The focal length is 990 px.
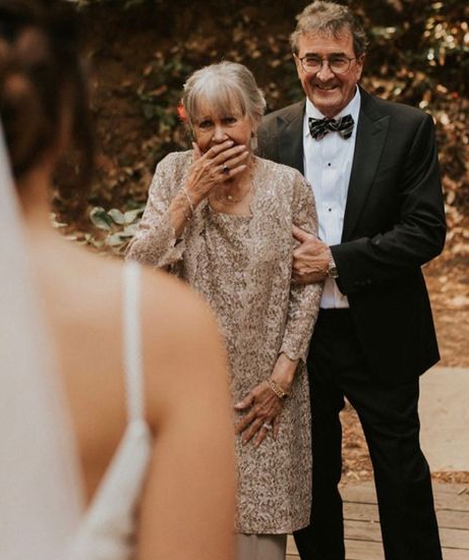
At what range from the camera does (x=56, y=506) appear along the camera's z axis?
0.92 m

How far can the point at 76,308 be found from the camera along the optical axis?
0.91m

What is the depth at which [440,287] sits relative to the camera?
7114 millimetres

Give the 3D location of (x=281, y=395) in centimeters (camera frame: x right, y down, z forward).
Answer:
(13, 31, 263)

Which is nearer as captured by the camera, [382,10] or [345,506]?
[345,506]

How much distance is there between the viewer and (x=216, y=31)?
8638 mm

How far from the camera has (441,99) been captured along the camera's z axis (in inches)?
325

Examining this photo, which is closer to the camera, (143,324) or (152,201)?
(143,324)

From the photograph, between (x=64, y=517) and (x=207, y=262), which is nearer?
(x=64, y=517)

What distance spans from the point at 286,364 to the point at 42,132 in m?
1.80

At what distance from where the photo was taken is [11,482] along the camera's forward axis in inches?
36.4

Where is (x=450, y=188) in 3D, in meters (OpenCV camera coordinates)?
(1.77, -0.74, 8.10)

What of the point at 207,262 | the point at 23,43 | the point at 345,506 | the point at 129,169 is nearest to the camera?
the point at 23,43

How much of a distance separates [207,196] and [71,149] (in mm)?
1573

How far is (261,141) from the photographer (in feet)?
9.55

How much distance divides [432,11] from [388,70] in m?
0.60

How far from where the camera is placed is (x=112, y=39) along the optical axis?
8.78m

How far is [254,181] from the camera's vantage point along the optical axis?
8.63 feet

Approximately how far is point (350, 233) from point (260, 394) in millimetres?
517

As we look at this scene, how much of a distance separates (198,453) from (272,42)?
7956 mm

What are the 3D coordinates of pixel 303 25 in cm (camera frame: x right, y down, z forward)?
(19, -71, 279)

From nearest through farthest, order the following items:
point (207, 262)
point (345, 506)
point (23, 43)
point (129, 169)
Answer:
point (23, 43) < point (207, 262) < point (345, 506) < point (129, 169)

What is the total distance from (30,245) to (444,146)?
7548 millimetres
